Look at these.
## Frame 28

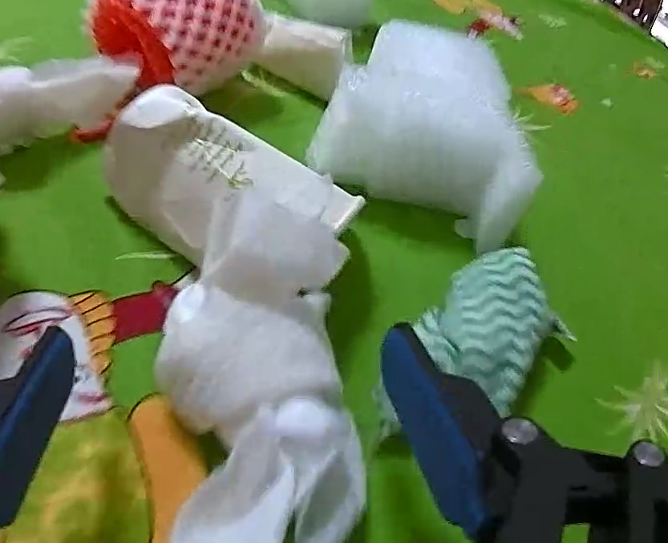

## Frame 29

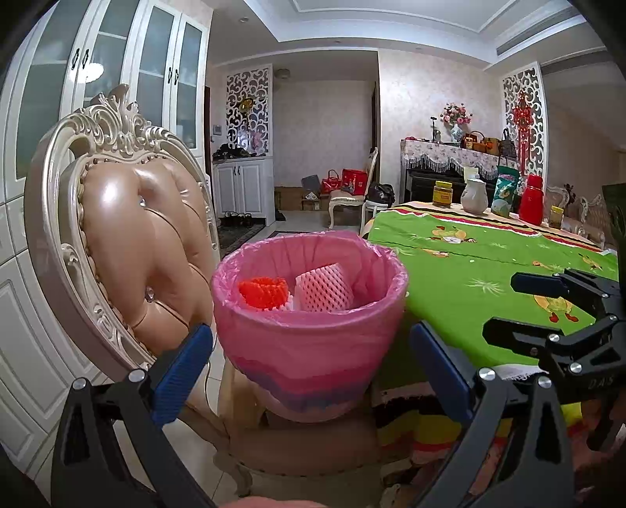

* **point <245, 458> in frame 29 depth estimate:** 12in
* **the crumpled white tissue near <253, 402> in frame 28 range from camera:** 5in
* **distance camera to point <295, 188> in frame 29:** 164in
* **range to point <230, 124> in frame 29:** 122in
